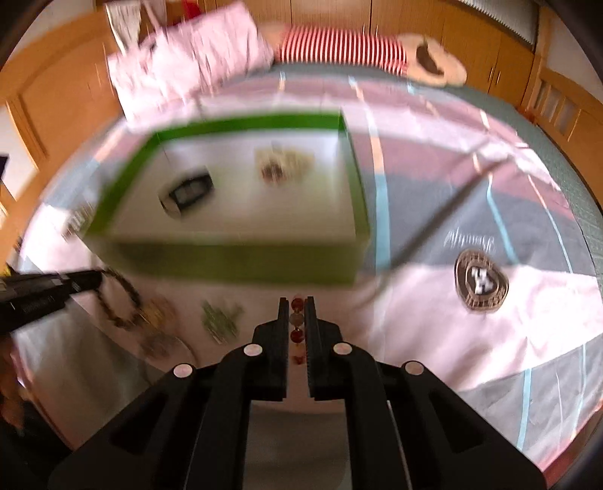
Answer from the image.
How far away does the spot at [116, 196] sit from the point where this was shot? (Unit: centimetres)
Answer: 21.8cm
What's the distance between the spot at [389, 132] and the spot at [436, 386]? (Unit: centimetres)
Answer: 42.3cm
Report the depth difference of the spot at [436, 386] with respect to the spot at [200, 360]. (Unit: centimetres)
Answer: -12.1cm
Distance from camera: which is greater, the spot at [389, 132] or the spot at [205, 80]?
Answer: the spot at [205, 80]
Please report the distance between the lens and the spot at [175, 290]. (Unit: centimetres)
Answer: 20.9cm
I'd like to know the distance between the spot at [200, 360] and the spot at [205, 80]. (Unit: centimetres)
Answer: 71.2cm
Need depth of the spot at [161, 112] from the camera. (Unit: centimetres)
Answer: 49.8cm
